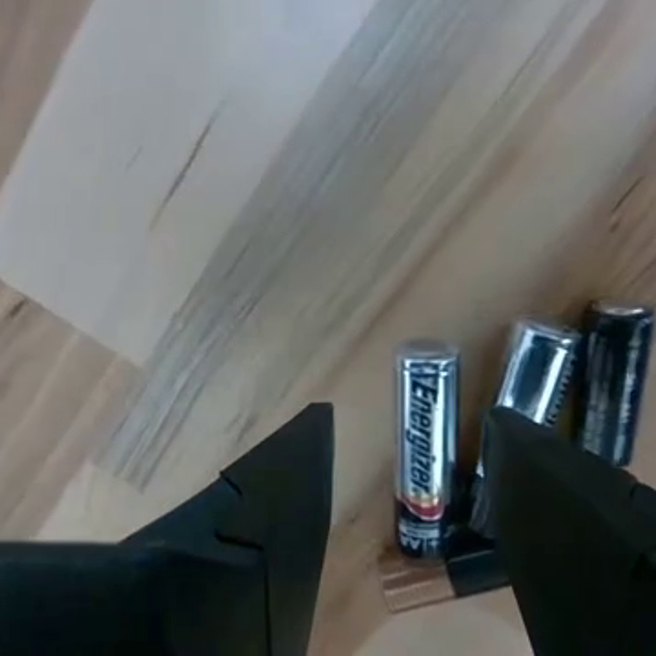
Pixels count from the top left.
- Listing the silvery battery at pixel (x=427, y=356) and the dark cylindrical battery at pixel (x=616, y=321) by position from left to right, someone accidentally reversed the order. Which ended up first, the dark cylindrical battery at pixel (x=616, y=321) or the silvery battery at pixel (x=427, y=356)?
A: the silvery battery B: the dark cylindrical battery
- B
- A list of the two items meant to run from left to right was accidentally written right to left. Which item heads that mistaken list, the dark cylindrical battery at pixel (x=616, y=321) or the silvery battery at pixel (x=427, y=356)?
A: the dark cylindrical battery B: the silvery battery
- A
